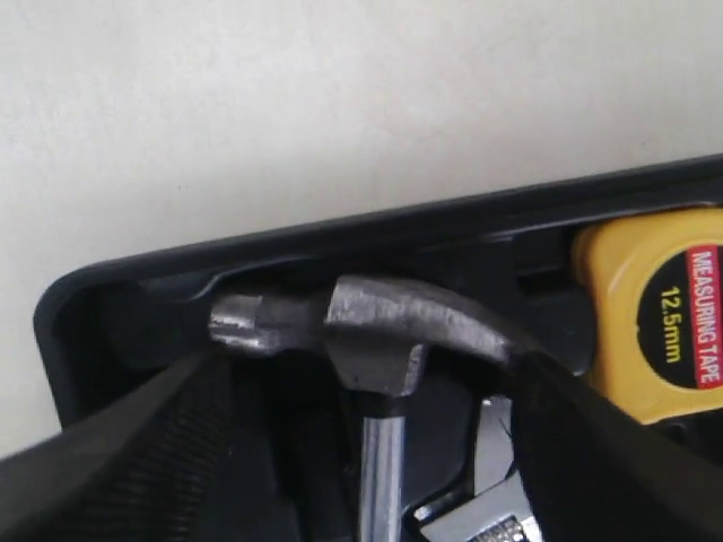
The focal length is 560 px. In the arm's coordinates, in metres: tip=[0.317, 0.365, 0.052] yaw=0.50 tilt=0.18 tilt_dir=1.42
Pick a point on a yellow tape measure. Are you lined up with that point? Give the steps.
Yellow tape measure: at (667, 304)
Where the gripper would land: (357, 369)
Gap right in the picture ≈ 0.086 m
Gap up in the picture ≈ 0.012 m
Picture right, in the arm's axes = (cos(yaw), sin(yaw)) = (cos(0.50), sin(0.50)) = (0.878, 0.479)
Picture up, in the arm's axes = (-sin(yaw), cos(yaw)) = (-0.479, 0.878)
Move = gap right × picture right + gap up × picture up = 0.086 × (0.878, 0.479) + 0.012 × (-0.479, 0.878) = (0.070, 0.052) m
New position = tip + move = (0.317, 0.365) + (0.070, 0.052) = (0.387, 0.417) m
Distance to move = √(0.070² + 0.052²) = 0.087 m
Lined up (within 0.02 m)? 0.087 ≥ 0.02, so no
